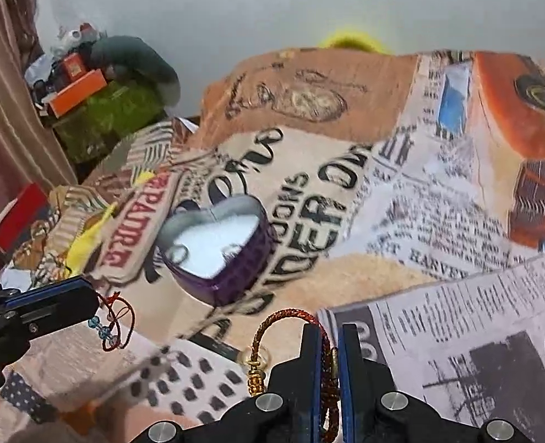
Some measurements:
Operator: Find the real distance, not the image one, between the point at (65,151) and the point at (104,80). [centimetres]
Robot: 52.7 centimetres
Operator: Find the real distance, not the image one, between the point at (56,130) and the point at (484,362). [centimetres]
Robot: 195.2 centimetres
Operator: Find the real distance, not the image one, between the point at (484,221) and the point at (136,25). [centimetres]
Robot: 183.3 centimetres
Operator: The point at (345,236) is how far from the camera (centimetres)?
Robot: 29.3 centimetres
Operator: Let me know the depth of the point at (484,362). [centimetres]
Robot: 16.9 centimetres
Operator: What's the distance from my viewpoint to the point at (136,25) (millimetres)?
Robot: 1463 millimetres
